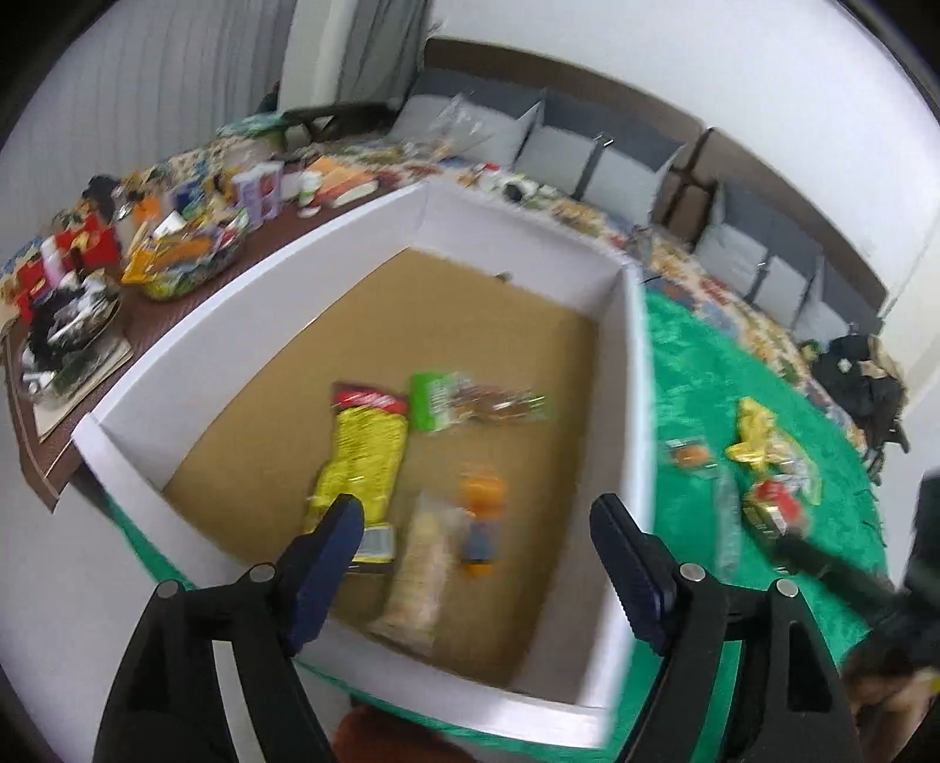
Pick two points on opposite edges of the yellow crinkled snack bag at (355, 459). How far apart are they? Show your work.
True size: about 5.4 cm
Endpoints: (329, 456), (400, 466)
Apparent size = sqrt((400 - 329)^2 + (466 - 456)^2) = 72 px
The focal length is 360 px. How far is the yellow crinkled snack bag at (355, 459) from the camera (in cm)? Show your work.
Distance from the camera = focal length * true size / apparent size = 360 * 5.4 / 72 = 27.0 cm
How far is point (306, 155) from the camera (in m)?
0.763
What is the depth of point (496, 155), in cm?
112.5
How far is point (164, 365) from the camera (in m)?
0.171
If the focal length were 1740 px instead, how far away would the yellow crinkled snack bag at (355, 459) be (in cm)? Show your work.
Distance from the camera = focal length * true size / apparent size = 1740 * 5.4 / 72 = 130.5 cm
